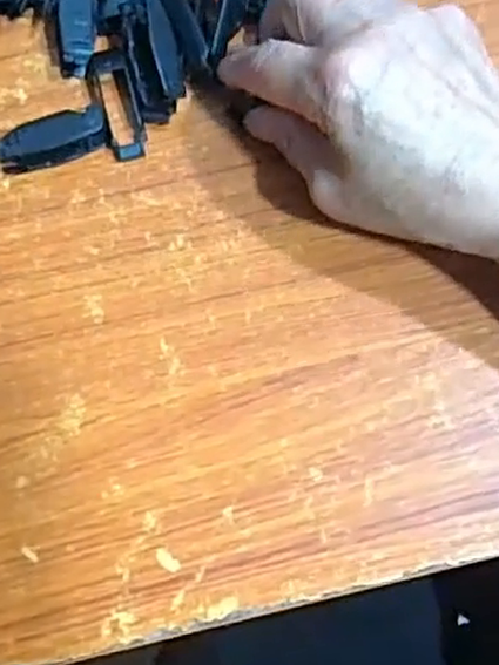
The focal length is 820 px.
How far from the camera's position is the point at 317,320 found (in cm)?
34.3

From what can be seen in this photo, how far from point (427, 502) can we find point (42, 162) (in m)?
0.22

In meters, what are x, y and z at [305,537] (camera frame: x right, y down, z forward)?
(0.021, 0.078, 0.321)

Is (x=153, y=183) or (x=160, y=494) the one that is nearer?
(x=160, y=494)

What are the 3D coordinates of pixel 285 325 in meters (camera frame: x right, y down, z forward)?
(0.015, -0.003, 0.342)

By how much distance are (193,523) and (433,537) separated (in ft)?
0.30

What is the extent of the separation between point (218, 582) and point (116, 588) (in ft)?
0.13

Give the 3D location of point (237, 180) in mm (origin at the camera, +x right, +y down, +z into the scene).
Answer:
(-5, -68, 358)

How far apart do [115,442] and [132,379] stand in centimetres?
2.6

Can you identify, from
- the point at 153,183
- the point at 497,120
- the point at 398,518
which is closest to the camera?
the point at 497,120

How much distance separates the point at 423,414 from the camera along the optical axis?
33.2cm

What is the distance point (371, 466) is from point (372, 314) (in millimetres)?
62

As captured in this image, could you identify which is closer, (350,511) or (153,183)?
(350,511)

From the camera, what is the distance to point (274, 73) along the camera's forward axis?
304 millimetres

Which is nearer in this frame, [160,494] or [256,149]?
[160,494]

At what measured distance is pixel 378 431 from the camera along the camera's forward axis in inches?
12.98

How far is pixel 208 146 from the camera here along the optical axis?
1.189ft

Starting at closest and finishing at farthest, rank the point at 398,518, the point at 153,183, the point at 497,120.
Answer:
the point at 497,120 < the point at 398,518 < the point at 153,183

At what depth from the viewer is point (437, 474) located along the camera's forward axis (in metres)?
0.33

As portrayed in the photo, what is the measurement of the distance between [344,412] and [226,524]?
64mm

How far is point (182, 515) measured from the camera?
0.32 metres

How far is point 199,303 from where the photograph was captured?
1.131 feet

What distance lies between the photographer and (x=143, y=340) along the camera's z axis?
0.34 metres
